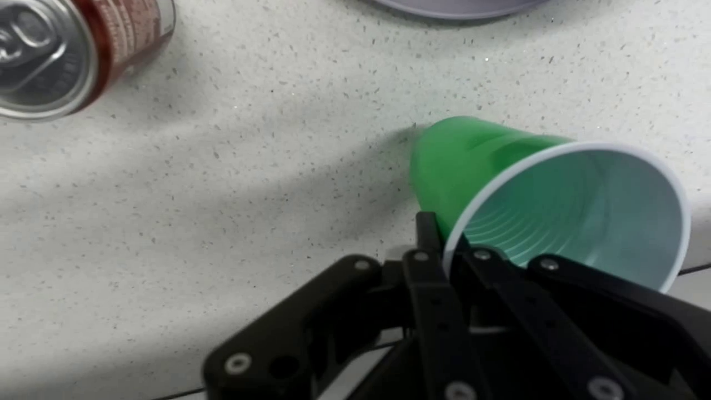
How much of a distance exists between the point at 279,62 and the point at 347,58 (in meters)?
0.041

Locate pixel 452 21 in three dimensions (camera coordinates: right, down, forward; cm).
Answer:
(5.6, -10.4, 24.2)

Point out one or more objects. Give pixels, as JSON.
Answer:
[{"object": "cup", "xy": [472, 155]}]

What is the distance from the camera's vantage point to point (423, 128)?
276mm

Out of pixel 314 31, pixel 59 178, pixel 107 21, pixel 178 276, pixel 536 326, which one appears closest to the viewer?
pixel 536 326

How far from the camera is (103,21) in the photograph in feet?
0.451

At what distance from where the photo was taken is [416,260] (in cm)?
12.3

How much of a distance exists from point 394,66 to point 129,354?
0.324 m

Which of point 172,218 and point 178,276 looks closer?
point 172,218

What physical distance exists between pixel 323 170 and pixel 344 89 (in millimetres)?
59

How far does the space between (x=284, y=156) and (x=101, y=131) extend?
4.37 inches

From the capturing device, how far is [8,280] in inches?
11.64

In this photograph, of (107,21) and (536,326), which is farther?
(107,21)

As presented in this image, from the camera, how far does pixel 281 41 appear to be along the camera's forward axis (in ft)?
0.773

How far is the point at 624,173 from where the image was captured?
0.158m

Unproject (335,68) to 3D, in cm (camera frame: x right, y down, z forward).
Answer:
(-1.5, -7.7, 24.8)

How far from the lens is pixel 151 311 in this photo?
0.328 m

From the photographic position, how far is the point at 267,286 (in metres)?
0.330
